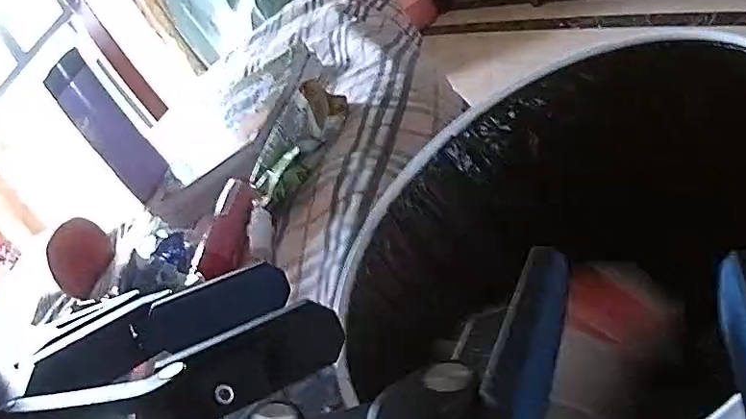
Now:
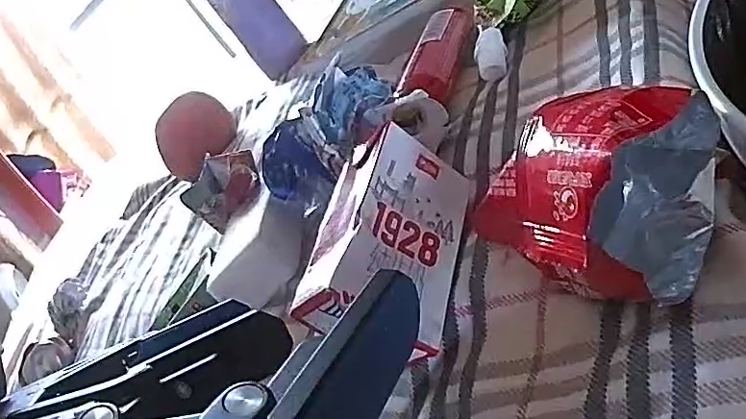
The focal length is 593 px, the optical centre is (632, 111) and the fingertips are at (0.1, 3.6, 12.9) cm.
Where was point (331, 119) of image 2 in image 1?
[157, 273]
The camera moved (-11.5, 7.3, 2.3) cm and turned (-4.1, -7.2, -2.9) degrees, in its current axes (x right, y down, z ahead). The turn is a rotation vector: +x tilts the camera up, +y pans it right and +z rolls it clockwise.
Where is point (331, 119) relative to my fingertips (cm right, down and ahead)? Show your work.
In image 1: (157, 273)
Lens distortion: too large to triangulate
Depth by eye ≈ 25.2 cm
Right of the camera ≈ -14.1 cm
Down from the camera ≈ 0.4 cm
Offset = (right, down, depth) - fingertips = (-14.1, 0.4, 25.2) - (0.1, 3.6, 12.9) = (-14.2, -3.2, 12.3) cm
Between the fingers? no
